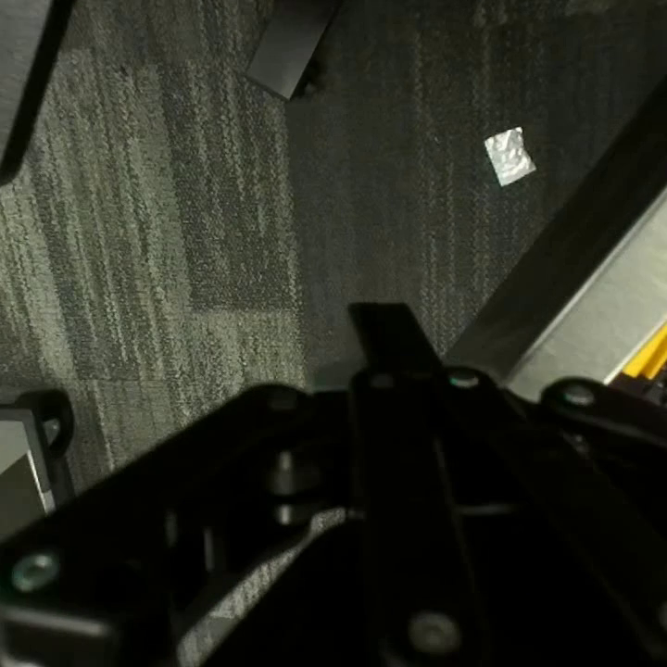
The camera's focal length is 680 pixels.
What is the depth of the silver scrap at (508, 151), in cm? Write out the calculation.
True span: about 6.3 cm
Opposite edges: (501, 132), (519, 179)
Span in pixels = sqrt((519 - 501)^2 + (179 - 132)^2) = 50 px
Depth = focal length * true span / span in pixels = 680 * 6.3 / 50 = 85.7 cm
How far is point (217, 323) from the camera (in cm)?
104.9
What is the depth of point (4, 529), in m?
1.007
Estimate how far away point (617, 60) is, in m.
0.787
